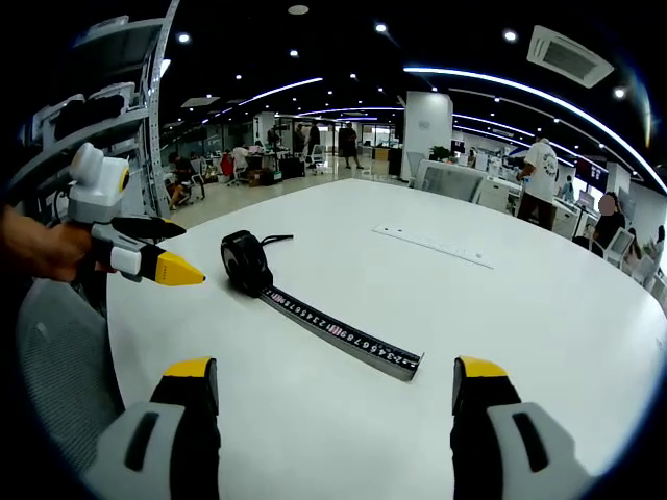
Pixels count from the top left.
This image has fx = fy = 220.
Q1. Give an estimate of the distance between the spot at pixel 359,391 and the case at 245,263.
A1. 21.3 centimeters.

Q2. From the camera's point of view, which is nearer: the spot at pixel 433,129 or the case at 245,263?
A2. The case at 245,263.

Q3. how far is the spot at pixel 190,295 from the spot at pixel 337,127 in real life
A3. 620.3 centimeters.

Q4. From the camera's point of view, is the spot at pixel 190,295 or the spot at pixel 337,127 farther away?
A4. The spot at pixel 337,127.

